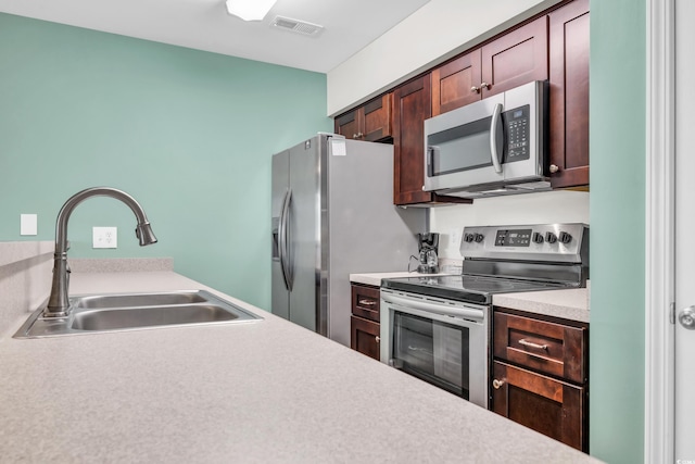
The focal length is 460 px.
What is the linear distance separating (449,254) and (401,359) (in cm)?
87

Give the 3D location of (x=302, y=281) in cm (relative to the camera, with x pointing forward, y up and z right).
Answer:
(297, -33, -29)

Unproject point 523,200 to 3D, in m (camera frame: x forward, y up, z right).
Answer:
(2.48, 0.17, 0.96)

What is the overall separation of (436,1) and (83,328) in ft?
7.74

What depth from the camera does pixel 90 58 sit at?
2928 mm

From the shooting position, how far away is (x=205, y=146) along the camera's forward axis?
328cm

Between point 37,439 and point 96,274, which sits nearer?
point 37,439

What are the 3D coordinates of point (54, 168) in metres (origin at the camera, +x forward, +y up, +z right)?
(2.82, 0.39, -1.81)

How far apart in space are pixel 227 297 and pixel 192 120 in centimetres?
204

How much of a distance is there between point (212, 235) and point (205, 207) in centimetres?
21

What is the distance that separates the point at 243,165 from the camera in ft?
11.2

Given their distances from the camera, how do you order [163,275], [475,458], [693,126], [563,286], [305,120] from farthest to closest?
1. [305,120]
2. [163,275]
3. [563,286]
4. [693,126]
5. [475,458]

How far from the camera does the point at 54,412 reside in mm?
543

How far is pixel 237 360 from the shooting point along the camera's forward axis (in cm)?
78

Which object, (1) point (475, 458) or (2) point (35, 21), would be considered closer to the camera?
(1) point (475, 458)

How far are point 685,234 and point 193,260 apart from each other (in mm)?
2821

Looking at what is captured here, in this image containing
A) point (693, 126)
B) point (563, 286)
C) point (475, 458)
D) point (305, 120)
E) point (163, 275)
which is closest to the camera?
point (475, 458)

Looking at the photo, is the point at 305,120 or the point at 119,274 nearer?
the point at 119,274

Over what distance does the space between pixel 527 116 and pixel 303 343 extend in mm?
1593

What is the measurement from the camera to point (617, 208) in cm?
139

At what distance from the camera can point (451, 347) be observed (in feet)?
6.68

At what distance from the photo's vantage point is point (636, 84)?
53.4 inches

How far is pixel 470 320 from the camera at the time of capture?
1.92 metres
